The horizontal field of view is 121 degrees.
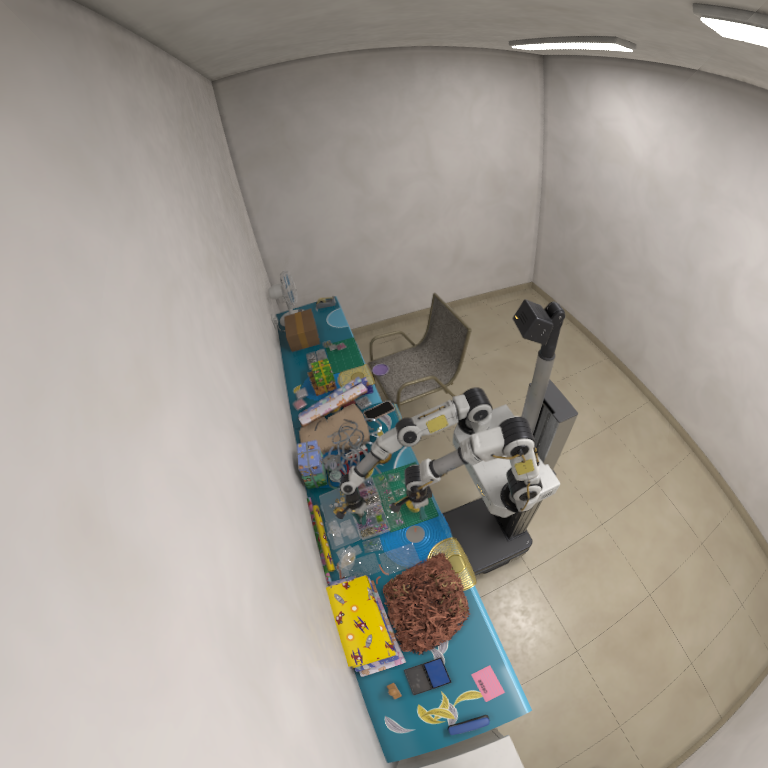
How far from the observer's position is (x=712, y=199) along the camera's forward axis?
4.631 feet

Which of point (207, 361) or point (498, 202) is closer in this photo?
point (207, 361)

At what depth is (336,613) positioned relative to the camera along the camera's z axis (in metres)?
1.170

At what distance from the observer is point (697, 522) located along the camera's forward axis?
1776 mm

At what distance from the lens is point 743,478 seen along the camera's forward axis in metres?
1.661

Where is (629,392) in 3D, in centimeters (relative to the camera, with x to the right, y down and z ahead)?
(213.9, 7.4, 267.9)

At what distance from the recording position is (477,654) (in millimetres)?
1040

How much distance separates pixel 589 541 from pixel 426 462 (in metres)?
1.692

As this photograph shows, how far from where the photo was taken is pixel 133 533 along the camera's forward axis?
1.083 feet

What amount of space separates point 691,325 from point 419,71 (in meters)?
2.789

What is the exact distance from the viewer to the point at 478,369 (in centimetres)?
309.7

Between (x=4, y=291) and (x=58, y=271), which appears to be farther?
(x=58, y=271)

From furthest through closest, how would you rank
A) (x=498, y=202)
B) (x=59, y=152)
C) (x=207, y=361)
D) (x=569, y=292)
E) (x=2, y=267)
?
(x=569, y=292), (x=498, y=202), (x=207, y=361), (x=59, y=152), (x=2, y=267)

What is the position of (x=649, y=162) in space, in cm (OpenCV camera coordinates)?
(188.9, -157.6, 176.3)

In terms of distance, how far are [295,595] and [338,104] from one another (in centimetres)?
293.9

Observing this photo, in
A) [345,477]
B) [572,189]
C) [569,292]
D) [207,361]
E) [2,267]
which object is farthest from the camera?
[569,292]

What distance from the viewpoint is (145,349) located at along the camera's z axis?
0.505m

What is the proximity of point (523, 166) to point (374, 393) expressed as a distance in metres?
2.669

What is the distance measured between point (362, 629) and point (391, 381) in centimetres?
167.3

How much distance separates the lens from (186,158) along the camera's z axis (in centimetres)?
95.5

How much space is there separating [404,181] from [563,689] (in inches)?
146.71

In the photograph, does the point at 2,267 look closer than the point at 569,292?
Yes

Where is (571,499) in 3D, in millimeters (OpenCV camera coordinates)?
(1260, 776, 2142)
